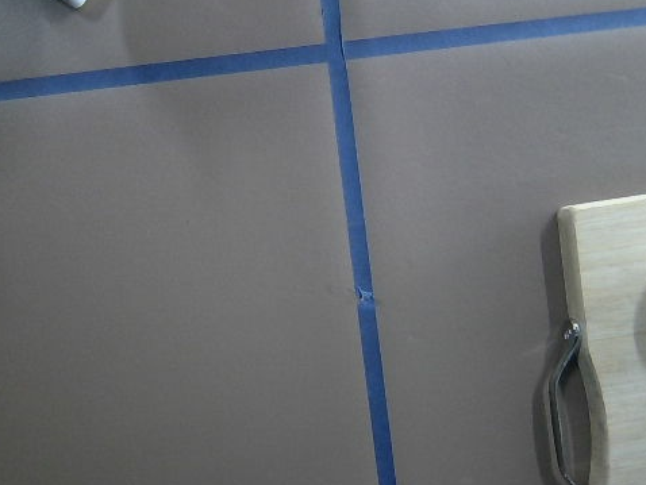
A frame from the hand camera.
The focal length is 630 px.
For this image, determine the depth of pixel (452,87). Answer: It's roughly 34.9cm from the lens.
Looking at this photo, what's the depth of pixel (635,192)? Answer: Looks like 35.9cm.
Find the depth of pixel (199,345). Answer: Its depth is about 33.5cm.
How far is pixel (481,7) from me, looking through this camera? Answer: 35.1cm, roughly.
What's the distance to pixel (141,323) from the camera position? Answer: That's 33.2cm.
